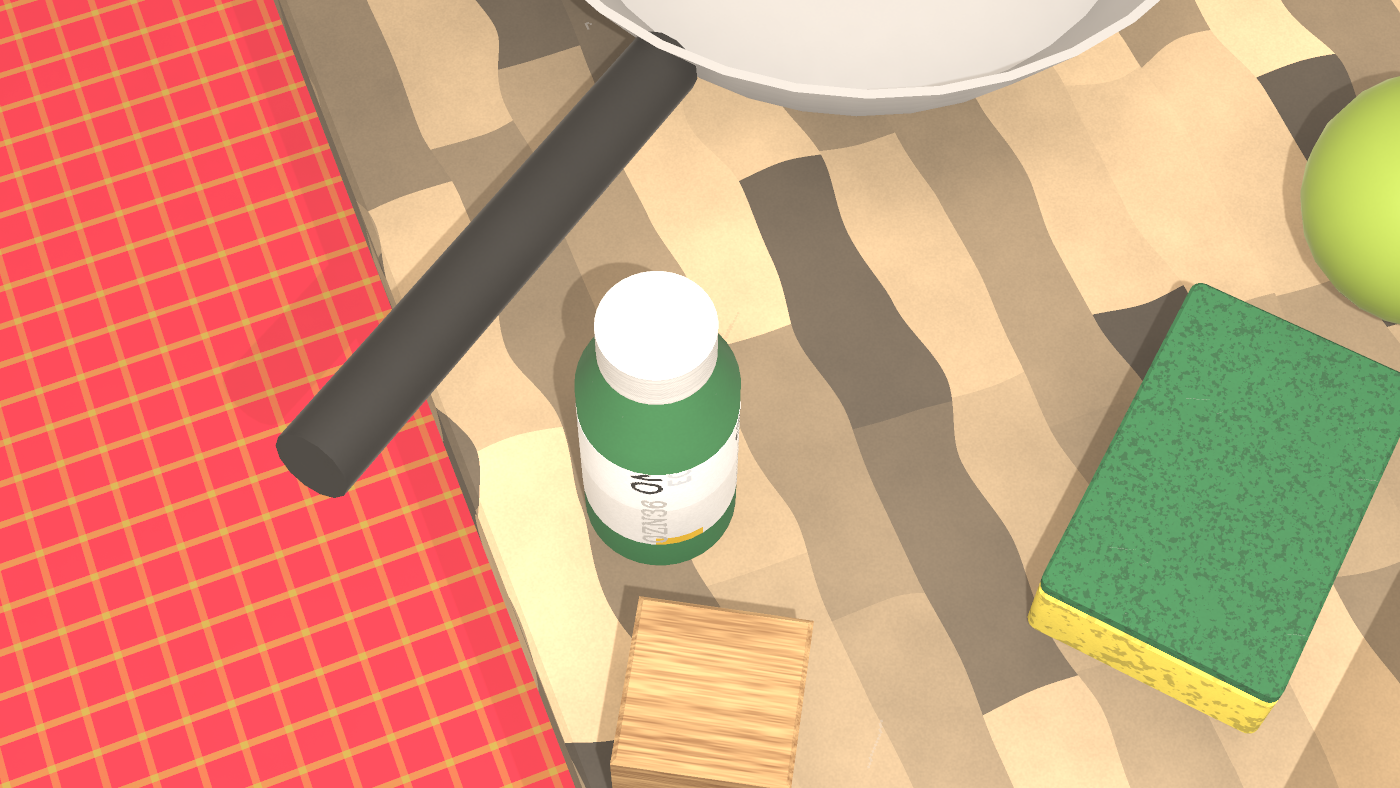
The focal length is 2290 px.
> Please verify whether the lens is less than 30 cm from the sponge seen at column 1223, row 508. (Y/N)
N
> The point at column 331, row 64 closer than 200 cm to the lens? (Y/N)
Y
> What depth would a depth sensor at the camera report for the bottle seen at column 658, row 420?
Somewhere near 56.0 cm.
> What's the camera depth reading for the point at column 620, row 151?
Depth: 63.8 cm.
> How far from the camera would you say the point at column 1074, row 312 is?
I'd say 66.7 cm.
